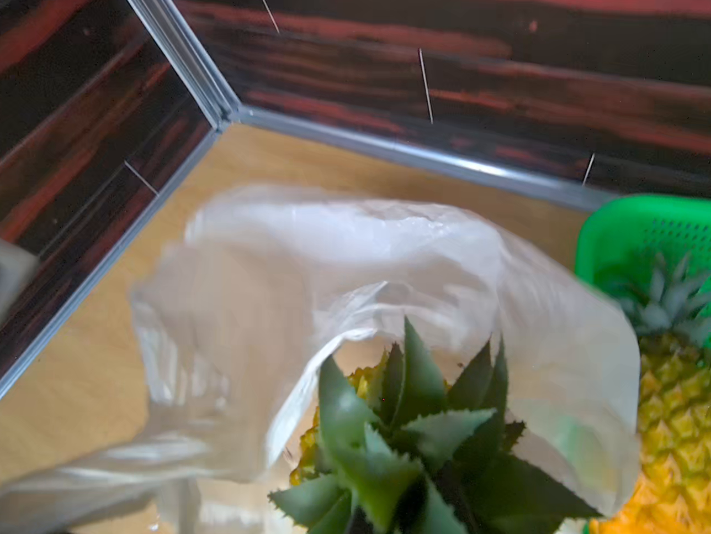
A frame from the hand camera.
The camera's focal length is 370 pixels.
In this photo, of the spot at pixel (399, 481) and the spot at pixel (699, 296), the one closer to the camera is the spot at pixel (399, 481).
The distance from the camera to the spot at pixel (595, 63) is 347 millimetres.
The estimated distance from the spot at pixel (399, 481) to the spot at pixel (602, 96) is 443 millimetres.
Comparing how far the spot at pixel (296, 83) and the spot at pixel (572, 40) are from the camera, the nearer is the spot at pixel (572, 40).
The distance from the camera to the spot at pixel (643, 503) is 227 millimetres.
The estimated depth of the spot at pixel (602, 96) from the camera is 368 millimetres.
